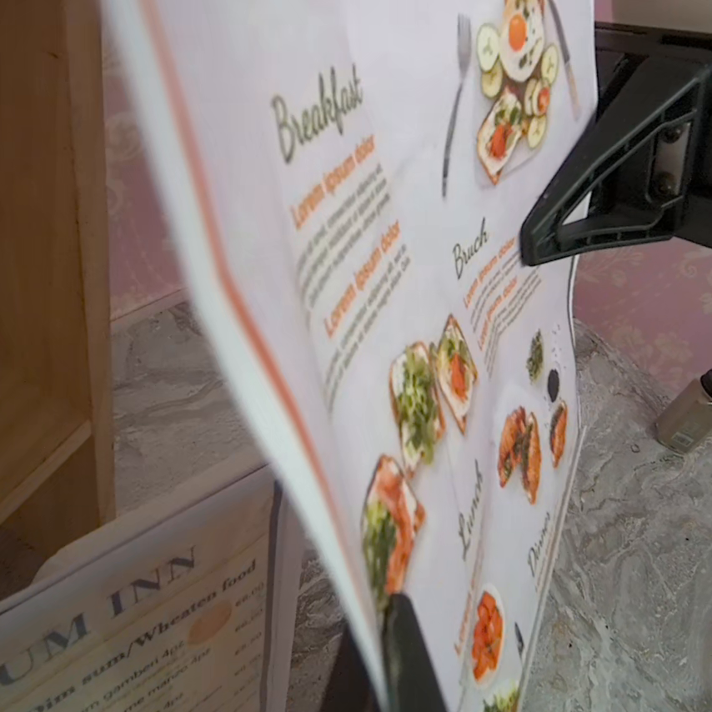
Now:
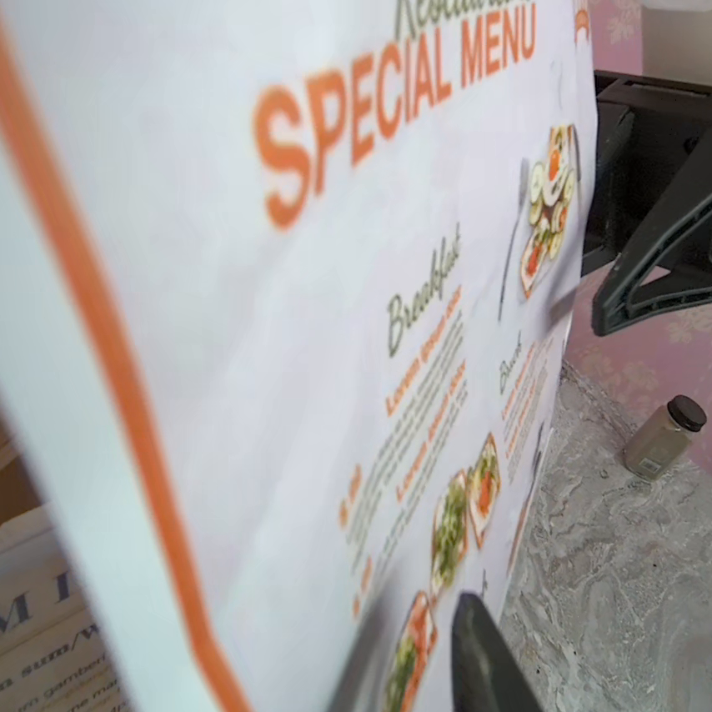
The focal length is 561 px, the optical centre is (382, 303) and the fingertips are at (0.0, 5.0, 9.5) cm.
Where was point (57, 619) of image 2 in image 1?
[113, 632]
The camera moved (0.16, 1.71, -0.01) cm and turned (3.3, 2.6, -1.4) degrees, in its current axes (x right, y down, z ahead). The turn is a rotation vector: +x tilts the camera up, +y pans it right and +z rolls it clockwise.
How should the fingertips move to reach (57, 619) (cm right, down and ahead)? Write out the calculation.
In image 1: (113, 632)
Lens distortion: small
With the camera's turn undone = (113, 632) rotated by (-3.3, -2.6, 1.4) degrees = (61, 678)
Parallax in y = 678 − 619 = 59 px
Pixels from centre = 678 − 303 = 375 px
Depth = (focal length × move down − pixels from centre × move ahead) / parallax = (561 × 1.71 − 375 × (-0.01)) / 59 = (959.31 − (-3.75)) / 59 = 963.06 / 59 = 16.3 cm
Right of the camera ≈ -9.5 cm
Down from the camera ≈ 8.6 cm
Offset = (right, down, depth) − fingertips = (-9.5, 8.6, 16.3) − (0.0, 5.0, 9.5) = (-9.5, 3.6, 6.8) cm
Between the fingers? no
